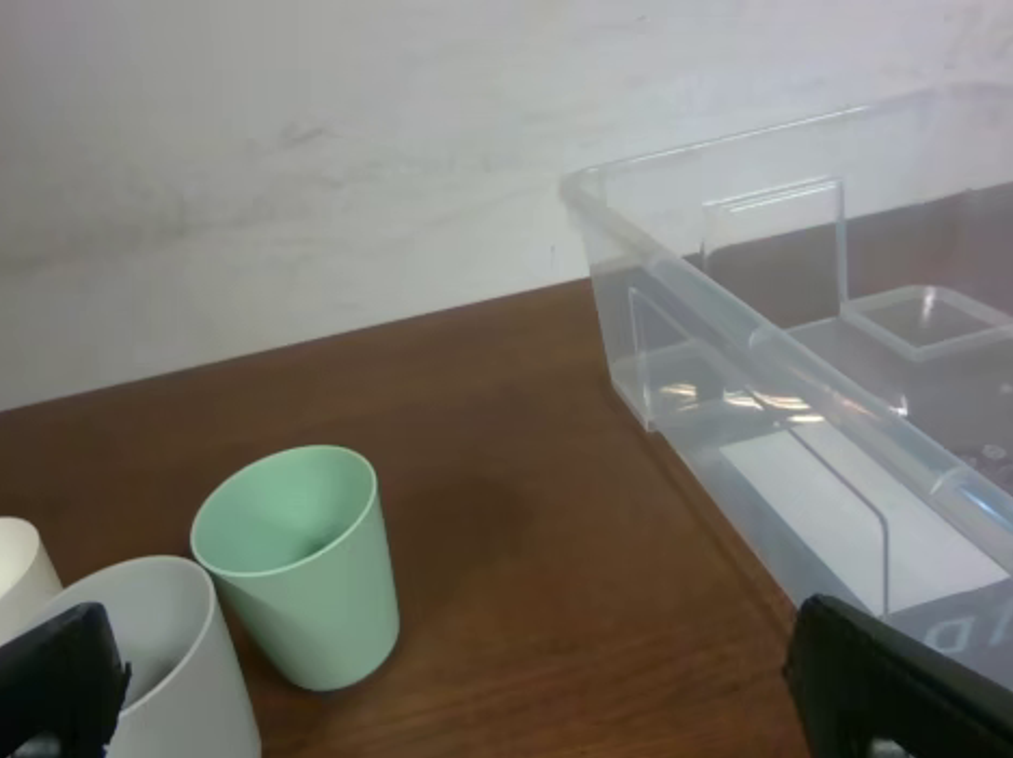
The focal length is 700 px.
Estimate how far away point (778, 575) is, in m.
0.300
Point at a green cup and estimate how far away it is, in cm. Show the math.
Position in the image: (290, 540)
Edges: (274, 454), (312, 689)
Apparent size = √((312 − 274)² + (689 − 454)²) = 238 px
Physical size ≈ 10.1 cm
Distance from the camera = focal length × physical size ÷ apparent size = 700 × 10.1 ÷ 238 = 29.7 cm
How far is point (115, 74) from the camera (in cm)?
52.5
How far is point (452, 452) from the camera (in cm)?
44.0
